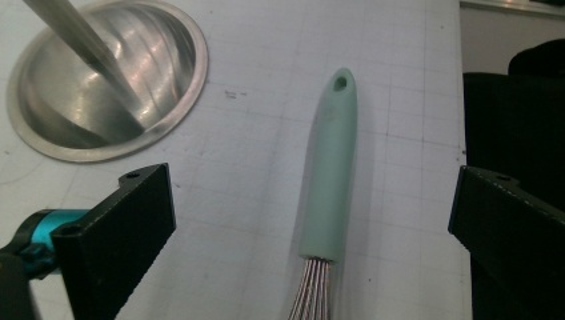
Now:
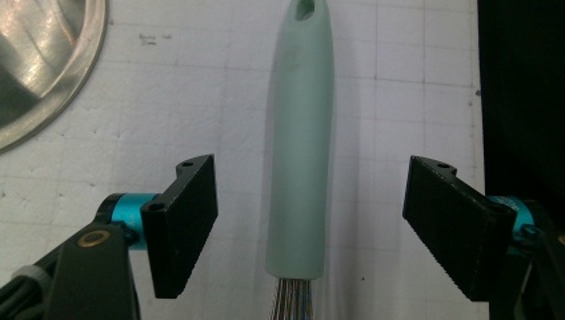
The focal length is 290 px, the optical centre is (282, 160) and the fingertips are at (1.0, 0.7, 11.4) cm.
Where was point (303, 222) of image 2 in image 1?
[328, 217]
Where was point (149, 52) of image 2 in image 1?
[230, 102]
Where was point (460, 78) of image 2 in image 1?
[450, 140]
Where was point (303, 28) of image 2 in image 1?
[338, 96]
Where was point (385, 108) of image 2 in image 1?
[393, 156]
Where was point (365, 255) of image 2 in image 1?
[373, 262]
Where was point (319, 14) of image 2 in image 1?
[349, 88]
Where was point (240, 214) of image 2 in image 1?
[281, 219]
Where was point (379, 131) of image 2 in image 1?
[388, 171]
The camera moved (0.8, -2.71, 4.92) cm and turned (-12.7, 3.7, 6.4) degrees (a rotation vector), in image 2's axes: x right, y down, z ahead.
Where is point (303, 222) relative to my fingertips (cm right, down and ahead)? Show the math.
In image 1: (328, 217)
Lens distortion: small
Without the rotation = (328, 217) rotated by (12.7, -3.7, -6.4) degrees = (311, 148)
Shift in y = 148 - 222 = -74 px
Pixels from centre = 148 - 160 = -12 px
Depth = (focal length × move down - pixels from centre × move ahead) / shift = (290 × (-2.71) - (-12) × 4.92) / (-74) = (-785.9 - (-59.04)) / (-74) = -726.86 / (-74) = 9.8 cm
Right of the camera = (x - centre x) × depth / focal length = (303 - 282) × 9.8 / 290 = 0.7 cm
Down from the camera = (y - centre y) × depth / focal length = (222 - 160) × 9.8 / 290 = 2.1 cm
From the fingertips = (right, down, depth) - fingertips = (0.7, 2.1, 9.8) - (1.0, 0.7, 11.4) = (-0.3, 1.4, -1.6) cm
Would closing now pinch that exact spot? yes
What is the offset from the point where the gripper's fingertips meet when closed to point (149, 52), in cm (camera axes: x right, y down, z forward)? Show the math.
In image 1: (230, 102)
Lens distortion: small
Without the rotation = (230, 102) rotated by (12.7, -3.7, -6.4) degrees = (195, 38)
Shift in x = 195 - 149 = 46 px
Pixels from centre = 195 - 282 = -87 px
Depth = (focal length × move right - pixels from centre × move ahead) / shift = (290 × 0.8 - (-87) × 4.92) / 46 = (232 - (-428.04)) / 46 = 660.04 / 46 = 14.3 cm
Right of the camera = (x - centre x) × depth / focal length = (149 - 282) × 14.3 / 290 = -6.6 cm
Down from the camera = (y - centre y) × depth / focal length = (52 - 160) × 14.3 / 290 = -5.3 cm
From the fingertips = (right, down, depth) - fingertips = (-6.6, -5.3, 14.3) - (1.0, 0.7, 11.4) = (-7.6, -6.0, 2.9) cm
Would closing now pinch that exact spot? no
